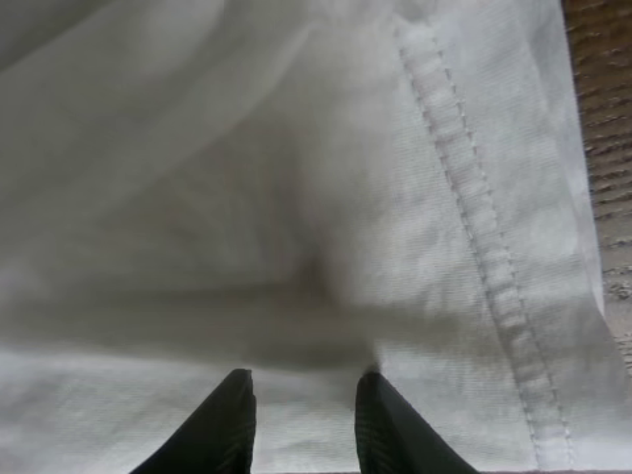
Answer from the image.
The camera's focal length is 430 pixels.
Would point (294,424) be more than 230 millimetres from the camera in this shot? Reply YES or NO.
NO
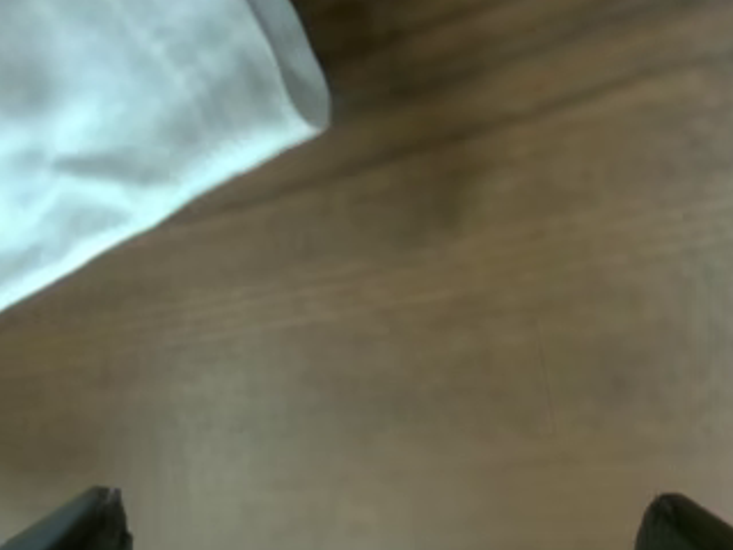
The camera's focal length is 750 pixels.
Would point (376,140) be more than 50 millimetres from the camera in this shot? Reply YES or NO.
YES
